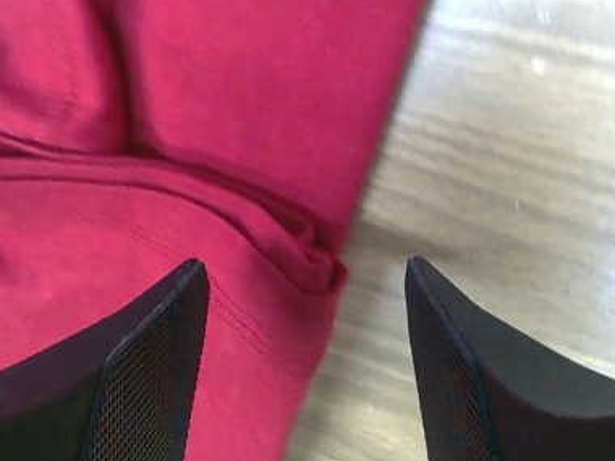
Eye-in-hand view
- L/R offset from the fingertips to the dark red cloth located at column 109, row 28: 56 mm left
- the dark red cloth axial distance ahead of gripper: 69 mm
